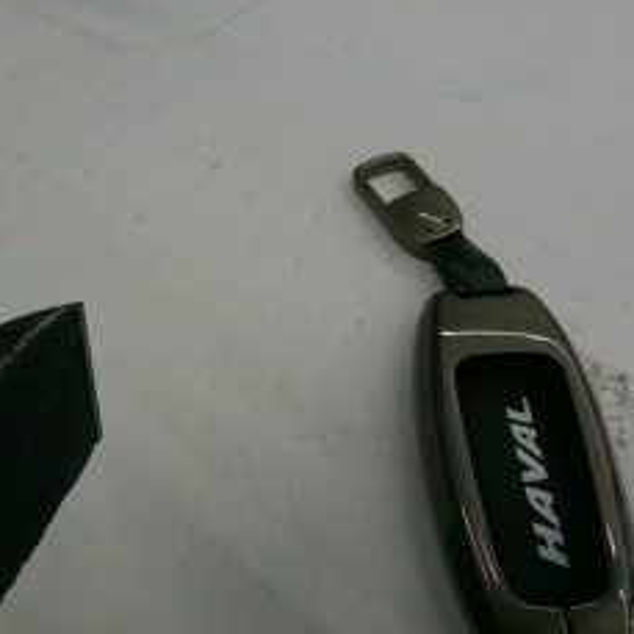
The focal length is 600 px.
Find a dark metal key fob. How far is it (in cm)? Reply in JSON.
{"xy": [516, 458], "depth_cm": 13.1}
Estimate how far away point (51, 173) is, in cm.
20.7
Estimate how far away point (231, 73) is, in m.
0.240
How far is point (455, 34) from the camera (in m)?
0.251
